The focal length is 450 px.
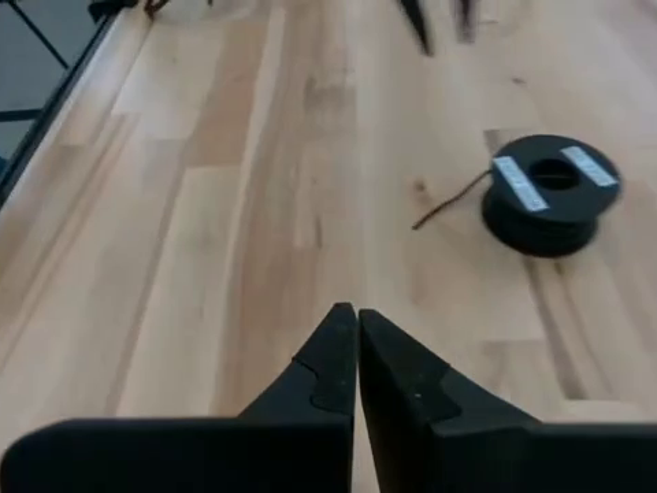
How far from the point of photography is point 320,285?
261 mm

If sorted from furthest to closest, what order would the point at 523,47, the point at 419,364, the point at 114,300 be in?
the point at 523,47 → the point at 114,300 → the point at 419,364

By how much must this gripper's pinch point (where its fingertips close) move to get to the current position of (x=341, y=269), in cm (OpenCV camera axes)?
(0.0, -0.6, 15.7)

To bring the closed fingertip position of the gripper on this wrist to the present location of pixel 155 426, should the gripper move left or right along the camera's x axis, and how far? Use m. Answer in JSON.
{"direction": "left", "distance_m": 0.021}

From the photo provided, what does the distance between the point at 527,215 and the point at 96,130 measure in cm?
34.4

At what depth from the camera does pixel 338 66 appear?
395mm

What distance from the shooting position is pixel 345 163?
0.321 metres

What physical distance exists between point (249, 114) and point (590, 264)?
0.269 m

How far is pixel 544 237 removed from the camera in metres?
0.249

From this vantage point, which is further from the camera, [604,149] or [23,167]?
[23,167]

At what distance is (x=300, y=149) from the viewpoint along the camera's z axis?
1.094ft

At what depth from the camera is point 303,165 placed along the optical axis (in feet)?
1.062

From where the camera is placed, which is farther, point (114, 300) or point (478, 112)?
point (478, 112)

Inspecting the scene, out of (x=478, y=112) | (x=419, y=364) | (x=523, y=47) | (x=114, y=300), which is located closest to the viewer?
(x=419, y=364)

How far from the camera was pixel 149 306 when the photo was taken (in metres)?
0.262

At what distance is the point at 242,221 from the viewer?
29.6 cm

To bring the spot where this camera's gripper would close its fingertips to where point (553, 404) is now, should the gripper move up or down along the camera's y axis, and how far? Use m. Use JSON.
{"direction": "down", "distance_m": 0.055}

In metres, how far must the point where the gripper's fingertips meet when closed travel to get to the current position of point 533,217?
0.168

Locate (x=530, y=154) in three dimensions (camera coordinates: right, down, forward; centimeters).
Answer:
(11.8, -5.4, 26.4)

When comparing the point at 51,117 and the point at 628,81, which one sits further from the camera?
the point at 51,117

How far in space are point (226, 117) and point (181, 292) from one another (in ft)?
0.553

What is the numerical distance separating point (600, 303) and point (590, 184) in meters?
0.065

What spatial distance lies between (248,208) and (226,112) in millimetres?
114

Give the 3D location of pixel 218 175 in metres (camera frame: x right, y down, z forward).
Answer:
(-0.082, -0.052, 0.325)

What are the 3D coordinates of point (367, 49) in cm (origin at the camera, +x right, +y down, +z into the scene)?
(3.5, -18.0, 40.7)

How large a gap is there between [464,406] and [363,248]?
0.699 ft

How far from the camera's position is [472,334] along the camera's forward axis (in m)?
0.234
